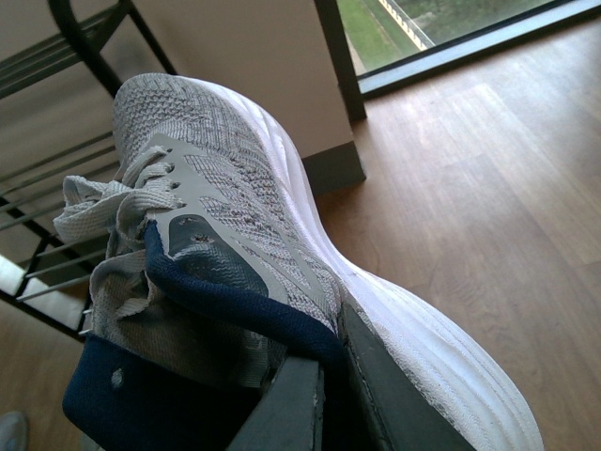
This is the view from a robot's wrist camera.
Input: Give the depth of point (546, 66) relative to the camera.
a: 38.2 cm
b: 147.0 cm
c: 59.9 cm
d: 93.8 cm
Output: d
Input: Give the depth of point (577, 128) relative to the camera.
a: 77.5 cm
b: 45.1 cm
Output: a
Input: Give the depth of point (326, 140) relative to the camera.
a: 62.7 cm
b: 32.2 cm
Output: a
Input: Give the depth of point (584, 296) relative to the camera.
a: 37.7 cm
b: 57.8 cm
Output: b
Input: Give the depth of point (452, 67) relative to the camera.
a: 64.9 cm
b: 159.7 cm
c: 101.8 cm
Output: c
Input: Give the depth of point (516, 260) relative to the camera.
a: 140.0 cm
b: 64.6 cm
Output: b
Input: What's the camera depth reading for point (15, 385)?
a: 63.0 cm
b: 91.1 cm
Output: b
Input: how far is point (577, 128) from point (15, 385) in real life
a: 235.5 cm
b: 141.9 cm
Output: b
